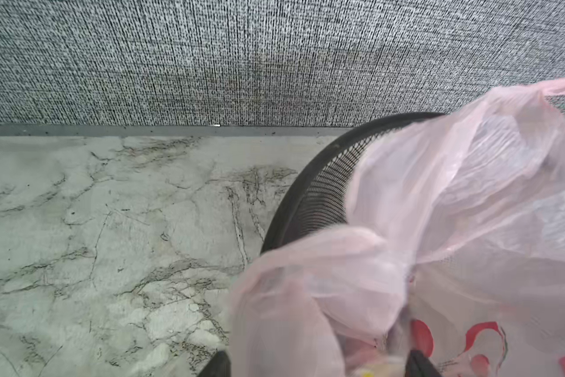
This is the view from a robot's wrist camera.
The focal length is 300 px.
How far away is the pink bag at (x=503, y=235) from the hand's fingertips in cm? Approx. 17.9 cm.
